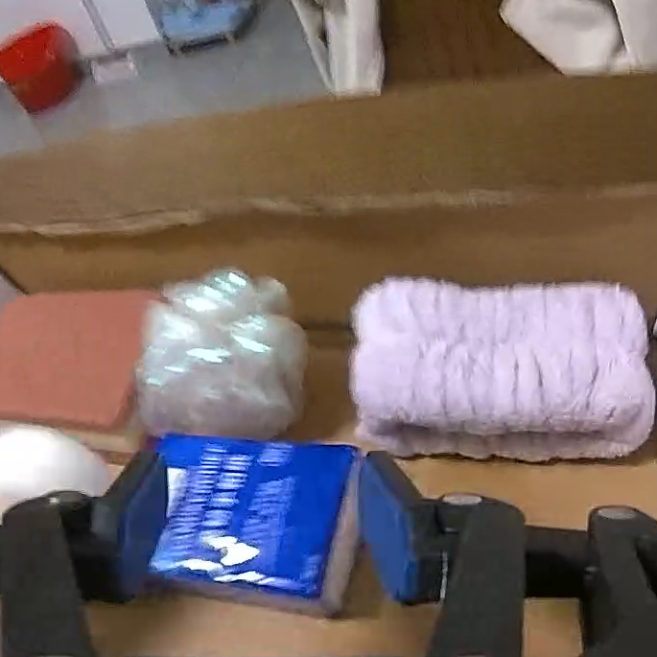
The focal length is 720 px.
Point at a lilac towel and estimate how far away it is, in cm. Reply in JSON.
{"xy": [504, 370], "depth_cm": 20.5}
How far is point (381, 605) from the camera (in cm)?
20.3
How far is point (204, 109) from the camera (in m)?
2.248
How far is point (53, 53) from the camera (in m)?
2.606
